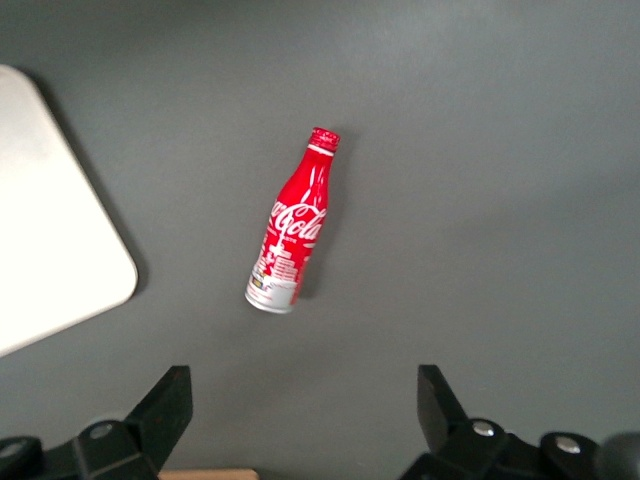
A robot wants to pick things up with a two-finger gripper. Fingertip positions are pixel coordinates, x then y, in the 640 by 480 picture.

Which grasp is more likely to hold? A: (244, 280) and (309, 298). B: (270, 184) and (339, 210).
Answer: B

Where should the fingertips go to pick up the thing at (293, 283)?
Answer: [[263, 208], [330, 232]]

